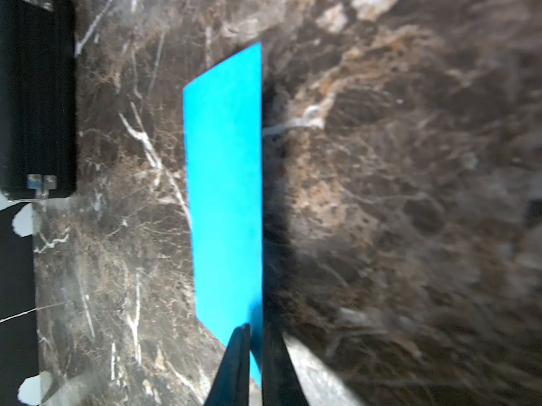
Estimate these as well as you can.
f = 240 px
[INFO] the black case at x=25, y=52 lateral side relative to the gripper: left
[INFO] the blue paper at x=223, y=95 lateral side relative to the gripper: left
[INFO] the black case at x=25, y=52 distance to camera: 23.3 centimetres
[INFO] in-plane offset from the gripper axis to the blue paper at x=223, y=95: 1.4 centimetres left and 7.8 centimetres up
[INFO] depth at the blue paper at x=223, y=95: 10.7 centimetres
